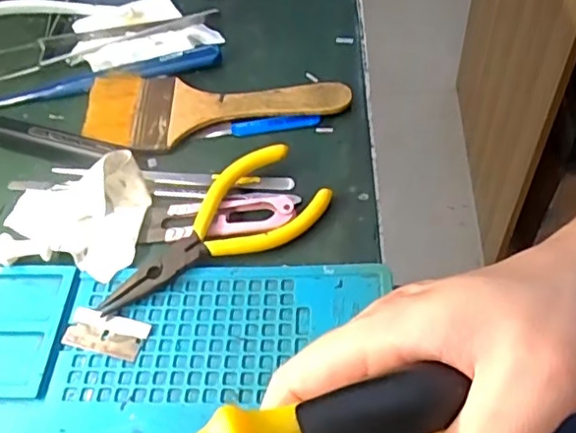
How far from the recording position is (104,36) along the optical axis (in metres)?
0.424

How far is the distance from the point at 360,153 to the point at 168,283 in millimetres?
130

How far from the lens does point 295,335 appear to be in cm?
27.7

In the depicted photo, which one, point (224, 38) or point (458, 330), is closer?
point (458, 330)

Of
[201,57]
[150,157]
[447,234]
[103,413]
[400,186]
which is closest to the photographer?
[103,413]

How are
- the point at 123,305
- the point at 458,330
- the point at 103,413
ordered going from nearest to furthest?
the point at 458,330, the point at 103,413, the point at 123,305

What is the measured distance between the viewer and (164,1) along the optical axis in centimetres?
44.9

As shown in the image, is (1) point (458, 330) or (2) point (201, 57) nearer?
(1) point (458, 330)

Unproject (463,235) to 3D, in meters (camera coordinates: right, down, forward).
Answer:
(0.349, 0.038, 1.189)

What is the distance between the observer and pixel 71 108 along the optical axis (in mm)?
392

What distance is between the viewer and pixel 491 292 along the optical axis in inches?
7.56

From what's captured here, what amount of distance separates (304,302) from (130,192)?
120 mm

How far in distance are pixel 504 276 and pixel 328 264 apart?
0.111 metres

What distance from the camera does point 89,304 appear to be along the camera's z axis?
0.970ft

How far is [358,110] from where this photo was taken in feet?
1.187

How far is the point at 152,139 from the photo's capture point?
35.8 centimetres

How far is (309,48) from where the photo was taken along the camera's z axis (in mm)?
411

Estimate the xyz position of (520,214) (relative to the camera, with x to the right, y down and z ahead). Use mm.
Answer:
(404, -4, 1038)

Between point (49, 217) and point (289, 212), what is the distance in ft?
0.439

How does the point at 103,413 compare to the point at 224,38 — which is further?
the point at 224,38

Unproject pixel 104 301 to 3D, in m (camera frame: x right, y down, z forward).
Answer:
(-0.090, 0.042, 0.294)

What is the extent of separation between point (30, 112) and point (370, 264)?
0.248 metres
